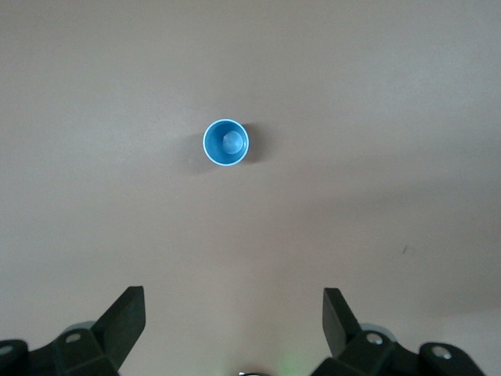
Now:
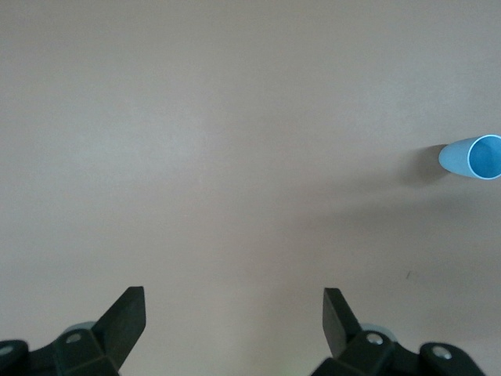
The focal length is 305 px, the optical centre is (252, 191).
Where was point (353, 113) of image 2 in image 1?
[345, 85]
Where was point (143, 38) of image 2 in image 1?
[124, 14]
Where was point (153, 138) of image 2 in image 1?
[140, 118]
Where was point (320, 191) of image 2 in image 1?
[313, 167]
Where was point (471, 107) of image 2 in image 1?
[469, 74]
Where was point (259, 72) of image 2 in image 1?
[246, 45]
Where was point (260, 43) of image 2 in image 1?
[245, 14]
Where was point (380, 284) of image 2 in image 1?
[376, 260]
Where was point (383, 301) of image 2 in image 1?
[380, 277]
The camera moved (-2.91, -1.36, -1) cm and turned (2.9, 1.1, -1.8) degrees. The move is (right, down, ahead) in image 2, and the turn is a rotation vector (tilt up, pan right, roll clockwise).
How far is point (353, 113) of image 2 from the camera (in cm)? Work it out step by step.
Match in image 1: (345, 85)
Lens distortion: small
With the camera's turn undone = (345, 85) rotated by (-2.9, -1.1, 1.8) degrees = (340, 105)
Shift in x = 340 - 353 = -13 px
Pixels from centre = 340 - 252 = 88 px
Depth = (focal length * move right - pixels from centre * move ahead) / shift = (305 * (-2.91) - 88 * (-1)) / (-13) = (-887.55 - (-88)) / (-13) = -799.55 / (-13) = 61.5 cm
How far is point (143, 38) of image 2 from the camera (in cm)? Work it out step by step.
Match in image 1: (124, 14)
Lens distortion: small
With the camera's turn undone = (124, 14) rotated by (-2.9, -1.1, 1.8) degrees = (126, 29)
Shift in x = 126 - 143 = -17 px
Pixels from centre = 126 - 252 = -126 px
Depth = (focal length * move right - pixels from centre * move ahead) / shift = (305 * (-2.91) - (-126) * (-1)) / (-17) = (-887.55 - 126) / (-17) = -1013.55 / (-17) = 59.6 cm
